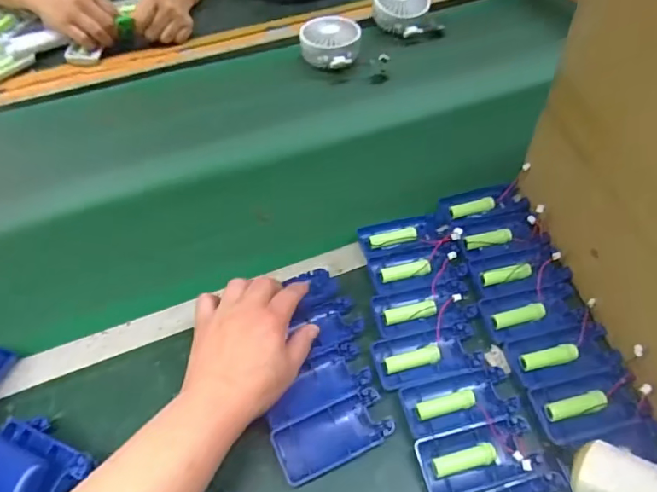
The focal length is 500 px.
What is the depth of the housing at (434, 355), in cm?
44.8
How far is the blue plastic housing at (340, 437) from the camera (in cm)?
40.6
